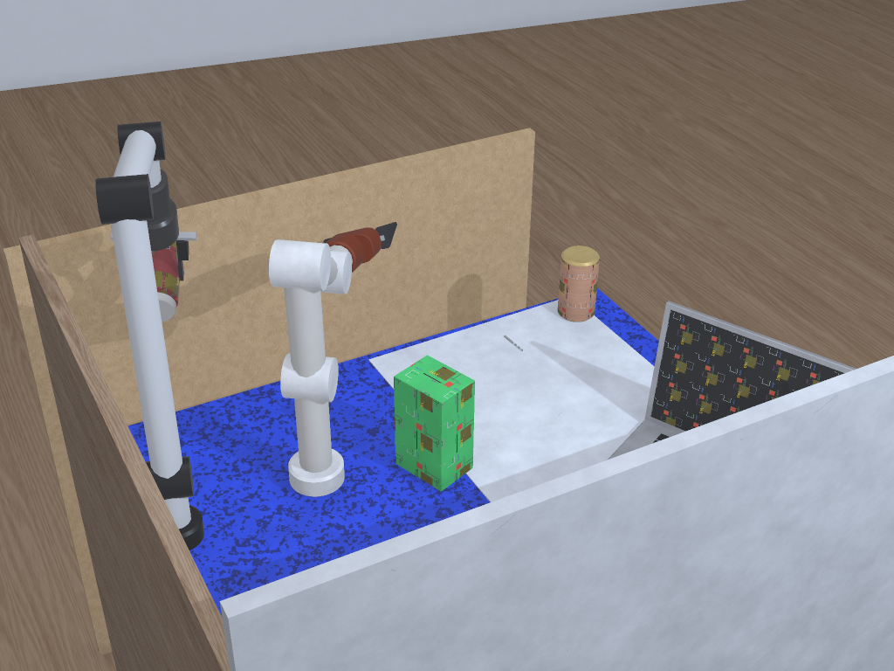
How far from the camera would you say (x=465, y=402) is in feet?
5.639

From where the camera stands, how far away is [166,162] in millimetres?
4277

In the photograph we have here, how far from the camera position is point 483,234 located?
237.2 centimetres

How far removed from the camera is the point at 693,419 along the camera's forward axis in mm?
1836

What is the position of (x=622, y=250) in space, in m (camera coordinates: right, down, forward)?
(0.554, -0.268, 3.803)

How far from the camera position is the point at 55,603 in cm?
258.2

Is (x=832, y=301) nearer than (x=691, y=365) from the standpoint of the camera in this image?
No

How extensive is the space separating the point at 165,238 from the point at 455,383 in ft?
1.610

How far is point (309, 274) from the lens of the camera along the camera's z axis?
5.050ft

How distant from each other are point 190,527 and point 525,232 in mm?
1033

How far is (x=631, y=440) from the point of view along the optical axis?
1845mm

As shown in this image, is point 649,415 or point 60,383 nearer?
point 60,383

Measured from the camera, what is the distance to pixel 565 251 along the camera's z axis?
209.2 centimetres

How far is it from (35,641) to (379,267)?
1.069m

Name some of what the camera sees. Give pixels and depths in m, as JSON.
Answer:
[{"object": "box", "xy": [434, 422], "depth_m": 1.702}]

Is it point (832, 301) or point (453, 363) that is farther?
point (832, 301)

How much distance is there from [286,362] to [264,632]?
28.11 inches

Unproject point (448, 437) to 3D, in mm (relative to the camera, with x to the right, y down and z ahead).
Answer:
(2, 145, 1720)
